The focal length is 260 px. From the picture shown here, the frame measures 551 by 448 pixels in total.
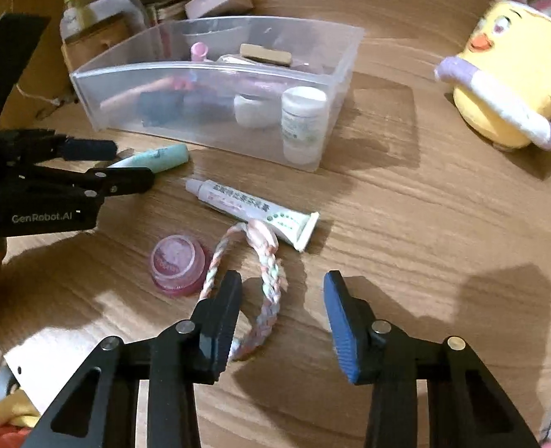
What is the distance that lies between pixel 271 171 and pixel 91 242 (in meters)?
0.138

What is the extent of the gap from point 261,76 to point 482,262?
7.11 inches

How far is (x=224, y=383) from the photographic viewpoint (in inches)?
3.99

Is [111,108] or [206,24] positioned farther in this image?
[206,24]

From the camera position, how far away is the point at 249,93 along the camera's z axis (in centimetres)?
13.8

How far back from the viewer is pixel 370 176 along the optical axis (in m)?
0.172

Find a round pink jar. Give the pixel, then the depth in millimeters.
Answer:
(177, 260), 122 millimeters

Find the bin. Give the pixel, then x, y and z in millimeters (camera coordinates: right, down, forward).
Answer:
(210, 68), at (-39, -91, 129)

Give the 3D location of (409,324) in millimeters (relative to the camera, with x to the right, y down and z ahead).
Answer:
(69, 53, 114)

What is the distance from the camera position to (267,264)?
12.7cm

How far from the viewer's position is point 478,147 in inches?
7.78

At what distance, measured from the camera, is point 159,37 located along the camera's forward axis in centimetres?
24.1

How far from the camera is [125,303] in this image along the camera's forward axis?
0.122m

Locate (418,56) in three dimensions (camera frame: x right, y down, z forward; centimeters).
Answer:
(19.9, -23.3, 26.1)

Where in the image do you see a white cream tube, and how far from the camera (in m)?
[252, 205], 0.144 m

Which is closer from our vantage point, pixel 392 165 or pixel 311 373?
pixel 311 373

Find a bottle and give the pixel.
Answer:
(71, 12)

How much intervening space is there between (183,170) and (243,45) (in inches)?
4.08

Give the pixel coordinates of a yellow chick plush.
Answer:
[515,84]

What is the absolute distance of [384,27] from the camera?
249mm

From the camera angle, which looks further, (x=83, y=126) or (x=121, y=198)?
(x=83, y=126)

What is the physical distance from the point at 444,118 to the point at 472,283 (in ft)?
0.640
